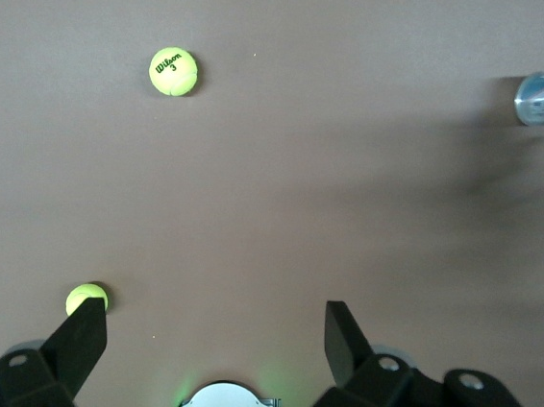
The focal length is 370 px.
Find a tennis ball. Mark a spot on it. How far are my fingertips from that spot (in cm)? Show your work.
Where the fingertips would meet: at (216, 321), depth ≈ 16.4 cm
Tennis ball: at (173, 70), depth ≈ 51.7 cm
Forward = object depth - fingertip depth = 51.7 - 16.4 = 35.3 cm
Right of the fingertips ≈ -8.1 cm
Down from the fingertips ≈ -21.6 cm
Total distance = sqrt(forward^2 + right^2 + down^2) = sqrt(35.3^2 + (-8.1)^2 + (-21.6)^2) = 42.2 cm
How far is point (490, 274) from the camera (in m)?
0.644
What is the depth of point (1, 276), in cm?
66.6
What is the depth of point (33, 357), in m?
0.108
